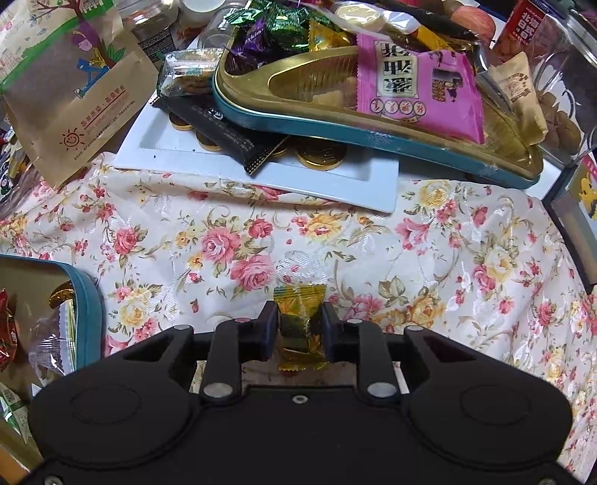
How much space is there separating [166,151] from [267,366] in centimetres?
17.0

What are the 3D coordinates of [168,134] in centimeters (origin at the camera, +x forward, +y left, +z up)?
(20.9, 11.5, 9.4)

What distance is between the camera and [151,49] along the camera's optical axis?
7.99 inches

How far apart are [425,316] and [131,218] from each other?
8.90 inches

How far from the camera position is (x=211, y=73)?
17.7 cm

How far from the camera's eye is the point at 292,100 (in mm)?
150

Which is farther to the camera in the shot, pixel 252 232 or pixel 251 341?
pixel 252 232

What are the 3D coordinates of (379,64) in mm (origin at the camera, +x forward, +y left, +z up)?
(161, -55, 125)

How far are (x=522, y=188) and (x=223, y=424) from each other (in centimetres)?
27.2

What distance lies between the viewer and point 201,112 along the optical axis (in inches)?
7.17

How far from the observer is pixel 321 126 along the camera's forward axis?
0.161 meters

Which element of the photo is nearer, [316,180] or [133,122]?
[316,180]

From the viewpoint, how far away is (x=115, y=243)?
18.1 centimetres

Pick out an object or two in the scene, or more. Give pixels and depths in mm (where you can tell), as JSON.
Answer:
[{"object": "brown paper bag", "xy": [71, 93]}, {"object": "white tray", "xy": [261, 179], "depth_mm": 179}, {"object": "floral cloth", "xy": [428, 243], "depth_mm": 181}, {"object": "gold-wrapped candy", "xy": [298, 298], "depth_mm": 150}]

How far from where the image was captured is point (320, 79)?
0.166 m

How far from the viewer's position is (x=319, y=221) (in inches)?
7.45

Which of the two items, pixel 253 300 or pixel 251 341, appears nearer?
pixel 251 341

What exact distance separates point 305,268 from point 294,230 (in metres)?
0.028
